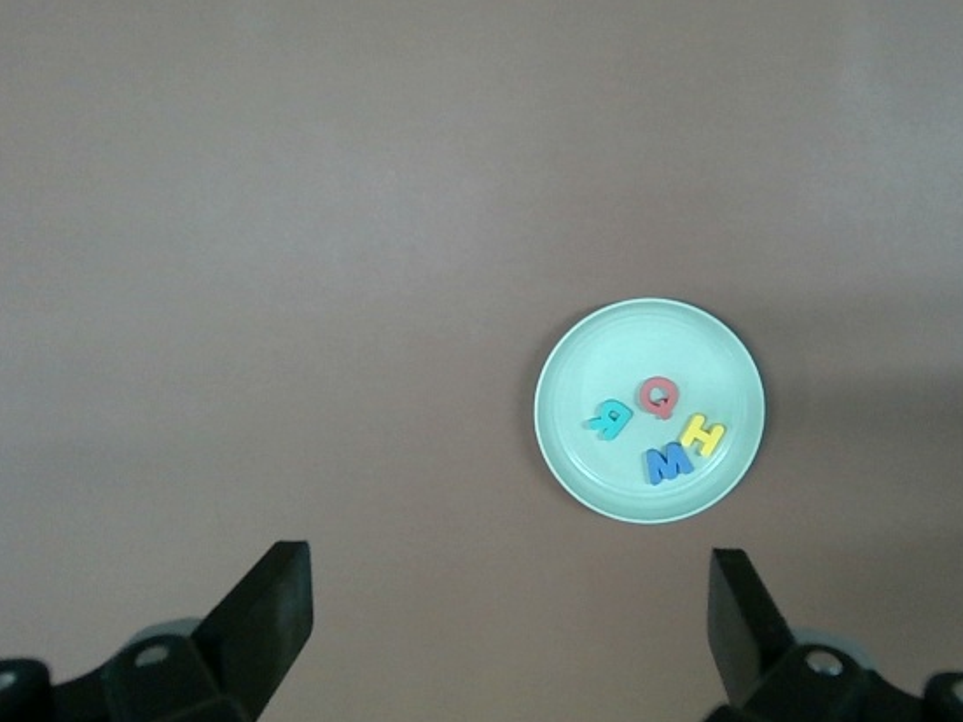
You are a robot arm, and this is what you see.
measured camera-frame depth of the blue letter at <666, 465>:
61 centimeters
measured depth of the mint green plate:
60 centimeters
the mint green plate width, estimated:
20 centimeters
